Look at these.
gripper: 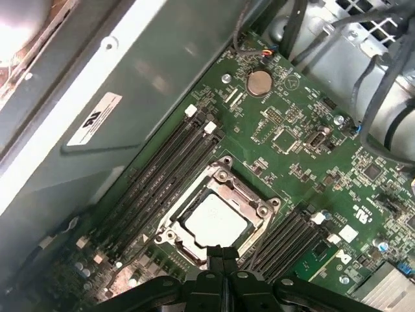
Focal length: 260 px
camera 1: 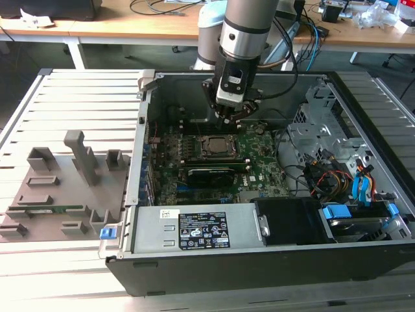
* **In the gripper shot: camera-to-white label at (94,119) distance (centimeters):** 12
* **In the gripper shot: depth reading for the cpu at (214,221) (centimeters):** 22
